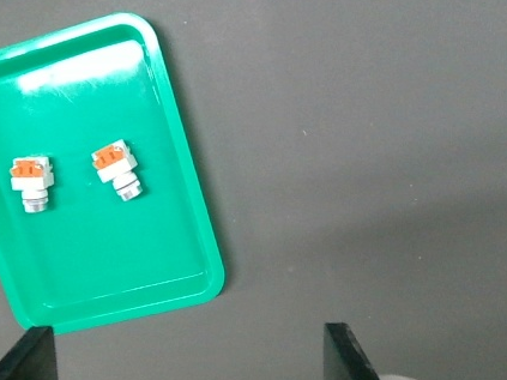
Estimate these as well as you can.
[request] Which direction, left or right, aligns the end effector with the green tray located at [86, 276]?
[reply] left
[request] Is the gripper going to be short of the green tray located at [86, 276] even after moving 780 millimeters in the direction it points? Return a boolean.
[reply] false
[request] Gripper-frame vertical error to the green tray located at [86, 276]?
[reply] down 92 millimeters
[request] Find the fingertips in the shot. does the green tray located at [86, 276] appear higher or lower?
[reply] higher
